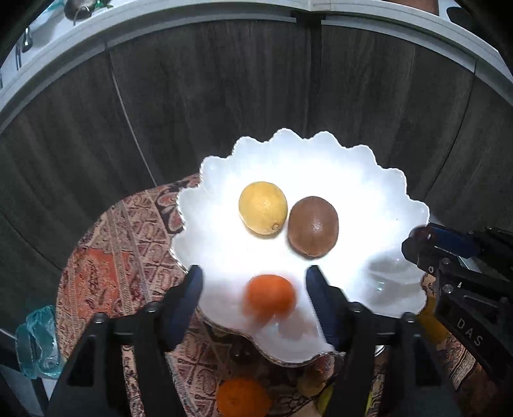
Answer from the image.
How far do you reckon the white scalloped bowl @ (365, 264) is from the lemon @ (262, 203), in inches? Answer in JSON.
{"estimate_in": 5.5}
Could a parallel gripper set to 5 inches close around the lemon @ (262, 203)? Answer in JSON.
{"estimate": true}
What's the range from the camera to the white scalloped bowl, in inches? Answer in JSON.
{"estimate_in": 7.8}
